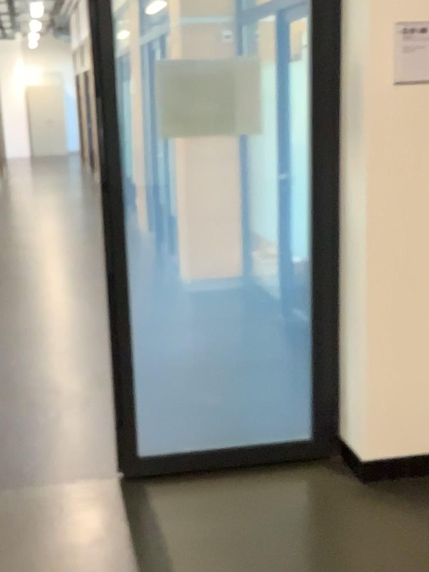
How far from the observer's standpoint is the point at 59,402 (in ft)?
15.4

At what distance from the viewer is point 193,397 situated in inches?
148

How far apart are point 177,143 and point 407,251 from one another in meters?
0.99

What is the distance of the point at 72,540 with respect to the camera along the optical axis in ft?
10.7

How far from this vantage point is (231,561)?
3079 mm

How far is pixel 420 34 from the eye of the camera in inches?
132

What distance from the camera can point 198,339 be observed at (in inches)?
146

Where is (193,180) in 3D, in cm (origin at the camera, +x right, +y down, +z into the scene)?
(-8, -42, 360)

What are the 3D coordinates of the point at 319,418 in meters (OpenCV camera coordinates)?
(0.46, 0.58, 3.91)

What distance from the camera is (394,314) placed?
3568 mm

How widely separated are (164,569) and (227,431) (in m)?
0.90

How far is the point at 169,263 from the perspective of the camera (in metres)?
3.65

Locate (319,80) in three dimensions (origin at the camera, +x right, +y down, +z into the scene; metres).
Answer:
(0.41, -0.81, 3.57)

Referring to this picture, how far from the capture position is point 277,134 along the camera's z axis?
363cm

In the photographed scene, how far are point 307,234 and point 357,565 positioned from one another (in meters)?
1.35
